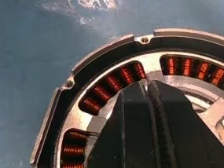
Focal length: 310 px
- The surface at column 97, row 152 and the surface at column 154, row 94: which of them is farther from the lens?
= surface at column 154, row 94
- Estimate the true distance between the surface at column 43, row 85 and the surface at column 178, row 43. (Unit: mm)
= 72
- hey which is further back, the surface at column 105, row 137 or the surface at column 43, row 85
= surface at column 43, row 85
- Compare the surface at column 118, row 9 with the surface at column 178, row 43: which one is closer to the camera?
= surface at column 178, row 43
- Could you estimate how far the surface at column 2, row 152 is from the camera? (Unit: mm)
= 142
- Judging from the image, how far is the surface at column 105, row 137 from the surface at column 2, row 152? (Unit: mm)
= 85
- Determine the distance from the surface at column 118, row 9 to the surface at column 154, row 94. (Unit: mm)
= 93
